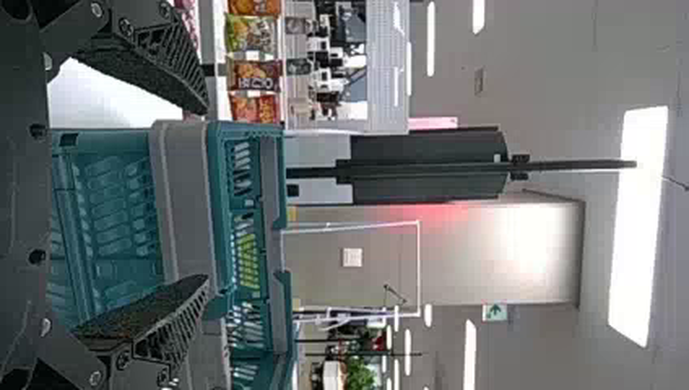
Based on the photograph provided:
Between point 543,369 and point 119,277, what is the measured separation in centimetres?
327.4

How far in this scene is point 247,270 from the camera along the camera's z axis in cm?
64.5

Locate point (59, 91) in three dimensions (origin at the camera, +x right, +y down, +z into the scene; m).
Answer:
(-0.342, -0.122, 0.418)

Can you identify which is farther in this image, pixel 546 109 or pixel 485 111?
pixel 485 111

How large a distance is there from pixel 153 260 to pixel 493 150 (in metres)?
1.532

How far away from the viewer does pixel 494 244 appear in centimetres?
233.4

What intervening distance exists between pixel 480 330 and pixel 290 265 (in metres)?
2.760

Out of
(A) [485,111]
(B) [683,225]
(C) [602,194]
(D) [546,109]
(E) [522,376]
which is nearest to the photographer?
(B) [683,225]

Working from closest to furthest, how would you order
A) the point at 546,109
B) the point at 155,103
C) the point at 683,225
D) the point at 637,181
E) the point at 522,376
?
the point at 155,103 → the point at 683,225 → the point at 637,181 → the point at 546,109 → the point at 522,376

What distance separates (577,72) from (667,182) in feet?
3.651

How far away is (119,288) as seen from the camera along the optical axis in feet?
1.070

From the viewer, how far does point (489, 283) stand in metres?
2.370

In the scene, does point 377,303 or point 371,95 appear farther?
point 377,303

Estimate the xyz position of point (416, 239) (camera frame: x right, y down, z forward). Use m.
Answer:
(0.470, 0.301, 2.296)

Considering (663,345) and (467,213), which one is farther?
(467,213)

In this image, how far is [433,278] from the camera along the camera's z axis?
7.810 feet

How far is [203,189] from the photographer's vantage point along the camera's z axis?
0.305 m

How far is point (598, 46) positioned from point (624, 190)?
1001mm

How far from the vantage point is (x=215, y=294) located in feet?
1.054

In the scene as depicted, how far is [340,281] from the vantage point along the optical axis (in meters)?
2.403

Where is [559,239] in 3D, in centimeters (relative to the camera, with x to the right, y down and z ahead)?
(143.0, 30.7, 232.3)

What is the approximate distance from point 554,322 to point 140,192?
120.04 inches

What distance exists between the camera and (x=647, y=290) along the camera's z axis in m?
1.713
